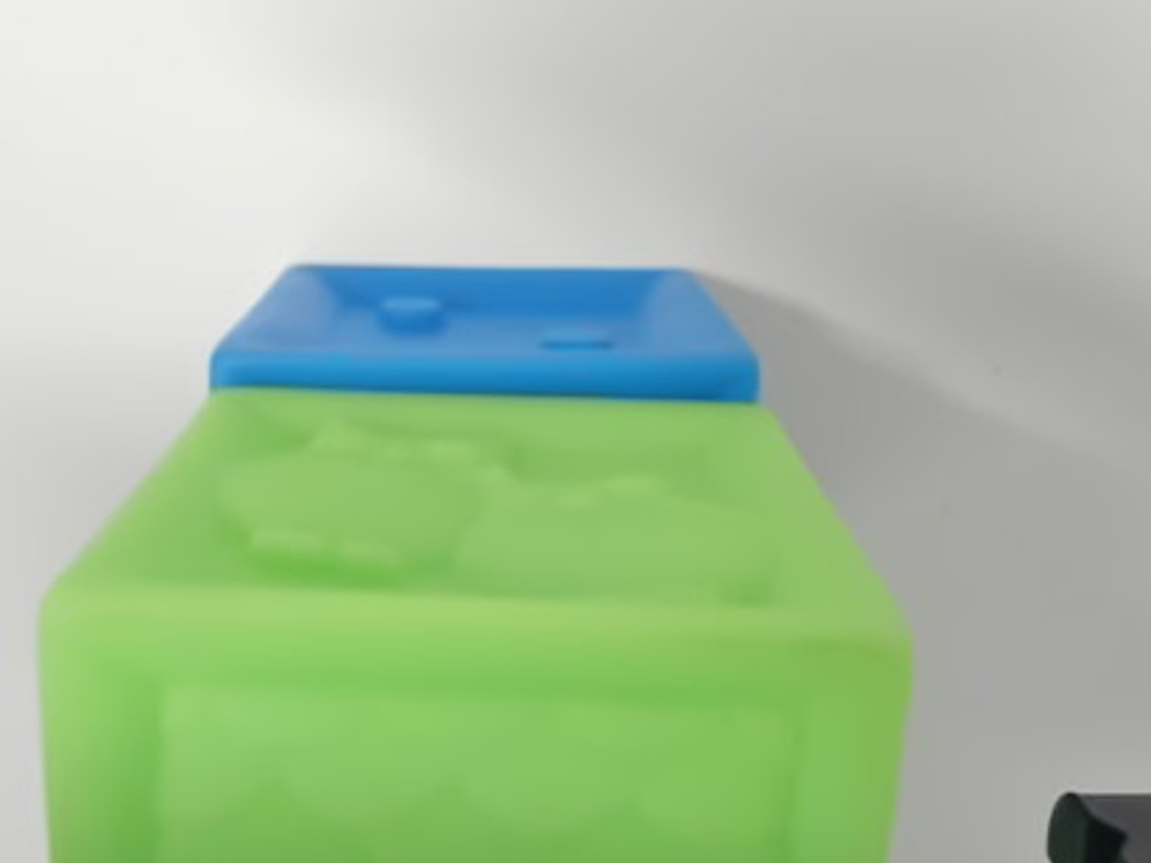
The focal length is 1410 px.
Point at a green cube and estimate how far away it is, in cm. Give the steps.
Pixel: (476, 713)
Opposite edges: (48, 754), (898, 754)
Size in pixels = 898 − 48 = 850 px
True size ≈ 5.3 cm
Depth = focal length × true size / size in pixels = 1410 × 5.3 / 850 = 8.8 cm
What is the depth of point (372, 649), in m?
0.09
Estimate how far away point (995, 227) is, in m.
0.18
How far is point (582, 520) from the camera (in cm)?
10.4
